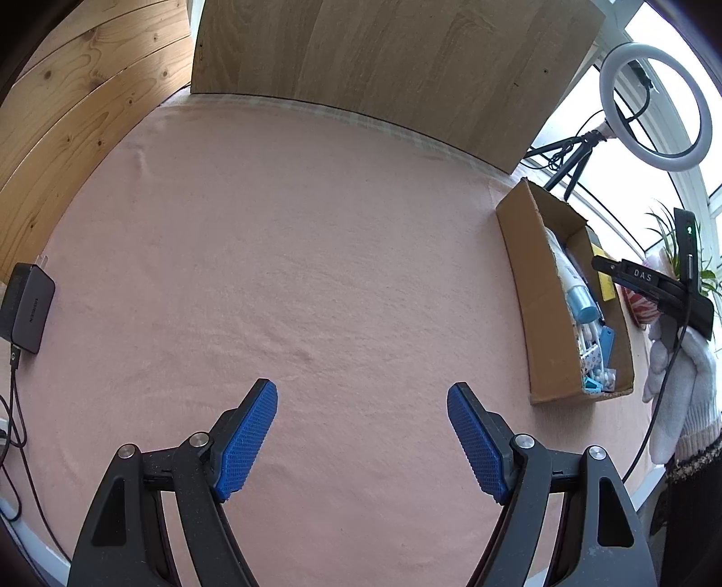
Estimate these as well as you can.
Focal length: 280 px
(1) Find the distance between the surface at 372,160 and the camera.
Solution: approximately 28.6 cm
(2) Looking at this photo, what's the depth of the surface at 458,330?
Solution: approximately 22.6 cm
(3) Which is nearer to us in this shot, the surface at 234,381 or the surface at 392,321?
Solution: the surface at 234,381
